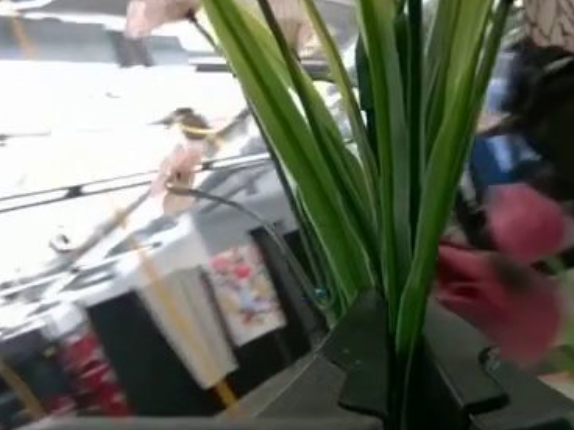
<question>the depth at the spot at (364, 329) in cm?</question>
<answer>Approx. 7.8 centimeters.</answer>
<question>the depth at the spot at (432, 100) in cm?</question>
<answer>Approx. 9.0 centimeters.</answer>
<question>the depth at the spot at (460, 360) in cm?</question>
<answer>Approx. 6.7 centimeters.</answer>
<question>the depth at the spot at (426, 334) in cm?</question>
<answer>Approx. 7.9 centimeters.</answer>
<question>the depth at the spot at (345, 416) in cm?</question>
<answer>Approx. 5.6 centimeters.</answer>
<question>the depth at the spot at (443, 317) in cm?</question>
<answer>Approx. 8.2 centimeters.</answer>
<question>is the spot at (393, 317) further away than 20 centimeters from cam
(Y/N)</question>
<answer>N.</answer>
<question>Tell me the distance between the spot at (393, 317) and the spot at (426, 334). (Unit: cm)</question>
<answer>Approx. 0.8 centimeters.</answer>
